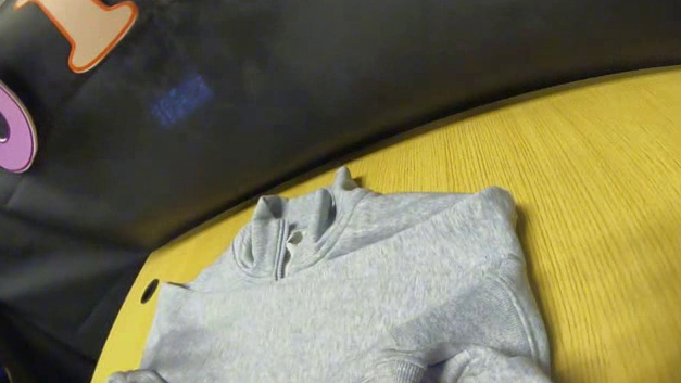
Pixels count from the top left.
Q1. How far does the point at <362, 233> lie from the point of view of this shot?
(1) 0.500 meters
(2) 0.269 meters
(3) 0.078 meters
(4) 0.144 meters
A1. 2

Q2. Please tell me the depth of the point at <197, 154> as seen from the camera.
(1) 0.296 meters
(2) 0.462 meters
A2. 2

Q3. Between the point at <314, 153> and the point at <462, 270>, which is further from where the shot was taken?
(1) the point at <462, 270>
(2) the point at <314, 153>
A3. 2

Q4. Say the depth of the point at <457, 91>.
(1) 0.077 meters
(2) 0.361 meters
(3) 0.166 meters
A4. 2

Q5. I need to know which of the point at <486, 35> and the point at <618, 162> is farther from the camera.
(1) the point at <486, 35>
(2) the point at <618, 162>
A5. 1

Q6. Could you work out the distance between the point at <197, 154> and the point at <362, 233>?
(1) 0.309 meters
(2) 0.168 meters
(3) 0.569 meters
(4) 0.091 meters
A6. 1

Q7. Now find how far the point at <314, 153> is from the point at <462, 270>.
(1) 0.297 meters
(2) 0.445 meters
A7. 1

